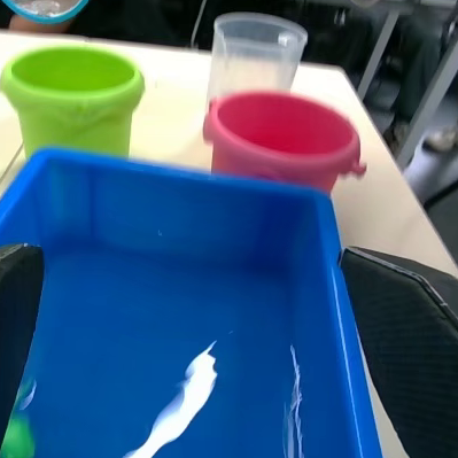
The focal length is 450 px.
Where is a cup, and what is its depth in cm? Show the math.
Position in the image: (74, 96)
Edge pixels: (9, 101), (138, 101)
Size in the image = 138 - 9 = 129 px
Actual size ≈ 9.4 cm
Distance = focal length × actual size / size in the image = 450 × 9.4 / 129 = 32.8 cm
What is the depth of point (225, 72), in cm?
44.8
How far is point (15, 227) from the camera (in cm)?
24.1
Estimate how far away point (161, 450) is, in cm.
20.7
